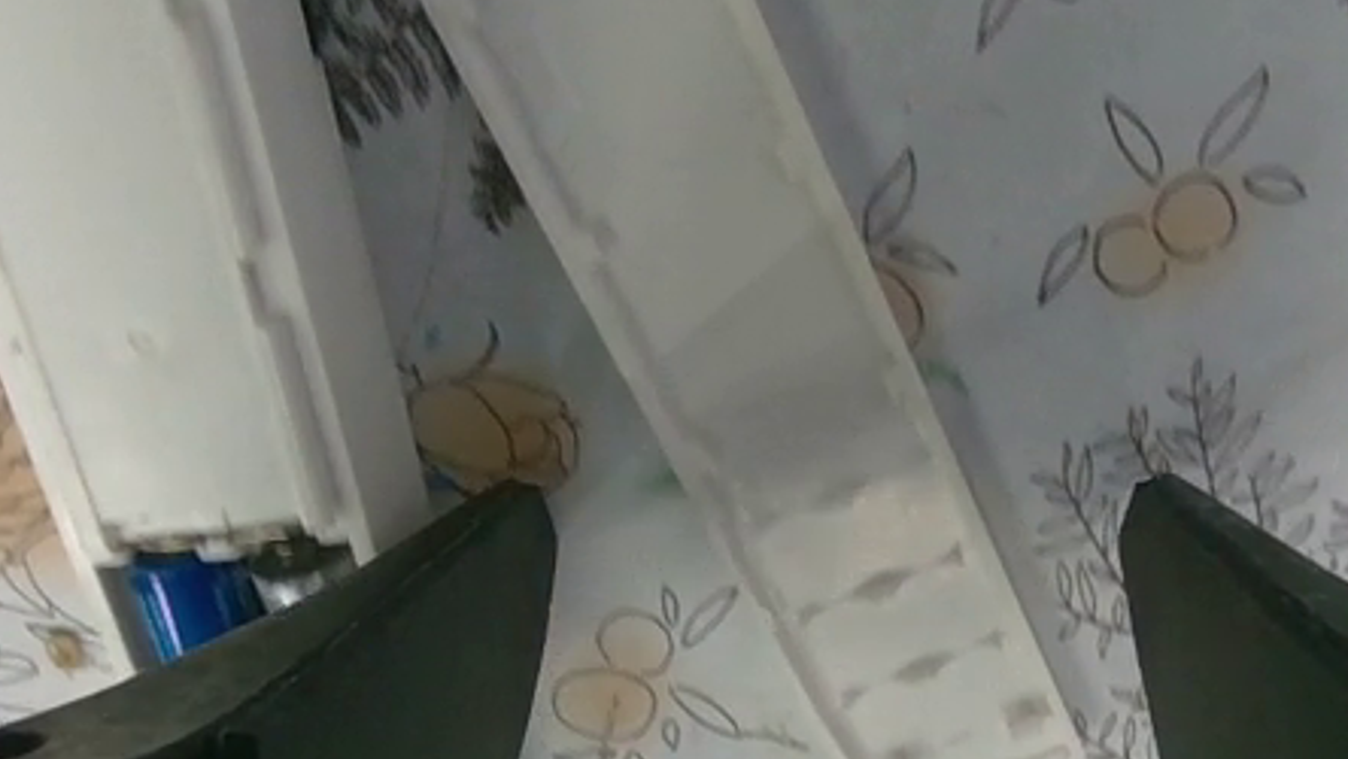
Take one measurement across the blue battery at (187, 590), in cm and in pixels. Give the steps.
Actual size ≈ 1.1 cm
Edges: (141, 614), (239, 565)
Apparent size = sqrt((239 - 141)^2 + (614 - 565)^2) = 110 px
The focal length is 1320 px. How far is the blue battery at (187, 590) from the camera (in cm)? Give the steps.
Distance from the camera = focal length * actual size / apparent size = 1320 * 1.1 / 110 = 13.2 cm
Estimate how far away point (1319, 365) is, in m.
0.150
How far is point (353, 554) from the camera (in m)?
0.128
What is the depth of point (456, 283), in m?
0.139
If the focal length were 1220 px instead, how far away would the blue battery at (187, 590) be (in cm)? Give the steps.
Distance from the camera = focal length * actual size / apparent size = 1220 * 1.1 / 110 = 12.2 cm
